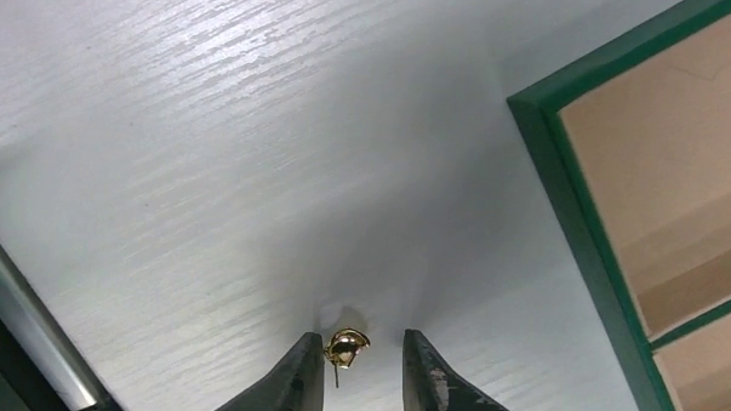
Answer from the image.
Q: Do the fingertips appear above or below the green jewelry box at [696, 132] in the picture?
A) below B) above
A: A
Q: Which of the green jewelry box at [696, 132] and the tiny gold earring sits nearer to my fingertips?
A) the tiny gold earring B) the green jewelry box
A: A
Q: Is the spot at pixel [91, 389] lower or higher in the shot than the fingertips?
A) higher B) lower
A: B
